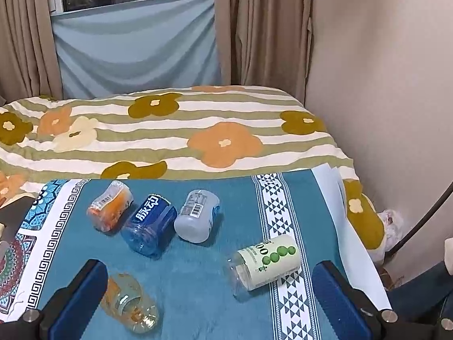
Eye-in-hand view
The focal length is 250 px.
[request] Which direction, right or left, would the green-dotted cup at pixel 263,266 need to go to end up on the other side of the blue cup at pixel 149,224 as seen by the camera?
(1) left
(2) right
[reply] 1
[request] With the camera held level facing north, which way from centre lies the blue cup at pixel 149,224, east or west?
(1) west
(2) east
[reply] 1
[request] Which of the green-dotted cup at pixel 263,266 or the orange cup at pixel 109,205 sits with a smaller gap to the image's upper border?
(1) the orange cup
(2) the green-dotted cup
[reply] 1
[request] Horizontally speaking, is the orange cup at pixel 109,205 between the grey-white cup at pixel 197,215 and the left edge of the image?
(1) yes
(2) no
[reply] 1
